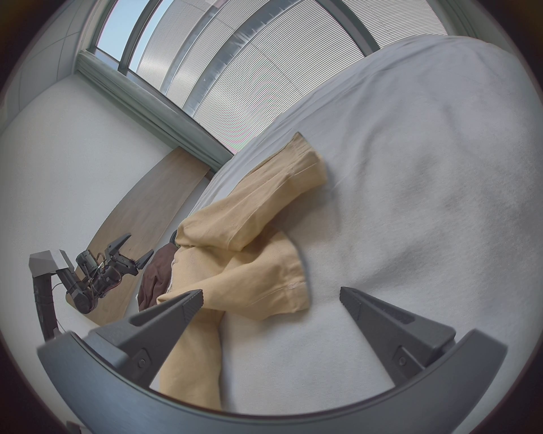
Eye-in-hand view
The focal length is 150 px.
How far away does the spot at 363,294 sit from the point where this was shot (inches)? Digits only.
2.4
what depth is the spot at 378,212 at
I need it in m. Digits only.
0.081
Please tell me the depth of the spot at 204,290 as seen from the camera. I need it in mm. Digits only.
107
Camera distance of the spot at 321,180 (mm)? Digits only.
107
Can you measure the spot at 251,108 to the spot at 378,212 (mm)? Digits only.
1248
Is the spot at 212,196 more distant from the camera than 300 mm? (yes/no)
Yes
